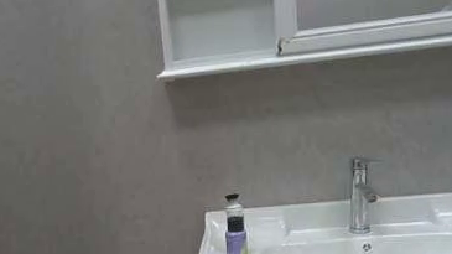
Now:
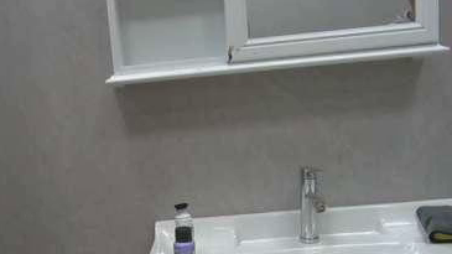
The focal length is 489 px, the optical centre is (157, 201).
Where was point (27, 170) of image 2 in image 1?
[82, 163]
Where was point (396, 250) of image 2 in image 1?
[451, 240]
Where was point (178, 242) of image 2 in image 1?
[230, 231]
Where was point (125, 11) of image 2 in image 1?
[176, 7]
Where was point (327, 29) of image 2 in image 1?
[379, 18]
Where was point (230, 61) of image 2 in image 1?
[280, 53]
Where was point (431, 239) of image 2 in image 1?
out of view
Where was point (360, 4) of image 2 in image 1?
out of view
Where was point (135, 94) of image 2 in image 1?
[185, 88]
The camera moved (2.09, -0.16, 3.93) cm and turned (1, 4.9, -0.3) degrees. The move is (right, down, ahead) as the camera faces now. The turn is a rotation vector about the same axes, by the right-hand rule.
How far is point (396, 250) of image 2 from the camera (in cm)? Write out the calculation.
In image 1: (451, 240)
Lens distortion: small
Corrected for the turn = (451, 240) rotated by (-1, -4.9, 0.3) degrees = (397, 248)
Disparity in y = 248 - 250 = -2 px, too small to triangulate
Depth ≈ 115.1 cm
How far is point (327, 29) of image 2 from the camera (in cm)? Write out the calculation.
In image 1: (379, 18)
Lens distortion: small
Corrected for the turn = (379, 18) rotated by (-1, -4.9, 0.3) degrees = (330, 35)
Disparity in y = 35 - 29 = 6 px, too small to triangulate
Depth ≈ 114.6 cm
